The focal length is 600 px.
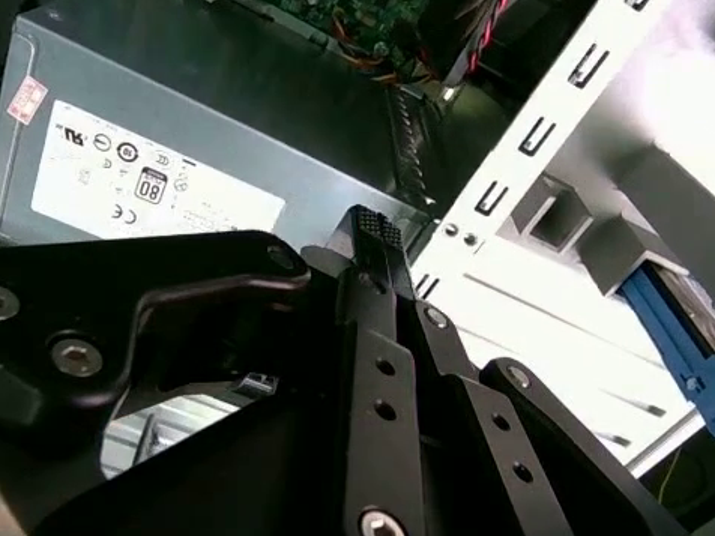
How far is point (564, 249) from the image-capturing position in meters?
0.340

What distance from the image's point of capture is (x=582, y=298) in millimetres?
416

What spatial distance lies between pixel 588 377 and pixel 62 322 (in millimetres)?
444

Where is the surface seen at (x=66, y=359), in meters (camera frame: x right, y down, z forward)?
(-0.035, 0.011, 0.069)

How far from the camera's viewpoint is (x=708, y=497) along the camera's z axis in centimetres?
180.6

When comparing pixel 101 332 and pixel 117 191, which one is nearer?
pixel 101 332

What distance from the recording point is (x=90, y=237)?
0.209m

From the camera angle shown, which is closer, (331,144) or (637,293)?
(331,144)

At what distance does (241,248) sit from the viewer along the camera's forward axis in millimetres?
110

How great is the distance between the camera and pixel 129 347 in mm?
75

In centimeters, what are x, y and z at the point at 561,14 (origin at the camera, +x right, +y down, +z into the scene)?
(5.5, -6.9, 16.5)

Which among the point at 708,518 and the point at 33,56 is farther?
the point at 708,518

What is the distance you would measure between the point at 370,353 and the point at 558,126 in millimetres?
106

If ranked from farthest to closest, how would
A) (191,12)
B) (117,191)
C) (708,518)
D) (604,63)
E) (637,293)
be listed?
(708,518) → (637,293) → (191,12) → (117,191) → (604,63)

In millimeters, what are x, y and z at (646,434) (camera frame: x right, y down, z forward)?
(236, 136, 489)

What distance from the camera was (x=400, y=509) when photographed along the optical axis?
0.068 meters

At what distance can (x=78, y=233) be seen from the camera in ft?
0.669

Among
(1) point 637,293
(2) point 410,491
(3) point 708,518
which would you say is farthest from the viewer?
(3) point 708,518

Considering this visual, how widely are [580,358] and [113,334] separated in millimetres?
422

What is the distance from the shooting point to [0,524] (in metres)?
0.061

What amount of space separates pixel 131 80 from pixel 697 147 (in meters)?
0.317

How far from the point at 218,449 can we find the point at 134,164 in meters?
0.141

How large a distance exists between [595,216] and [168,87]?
0.285 metres
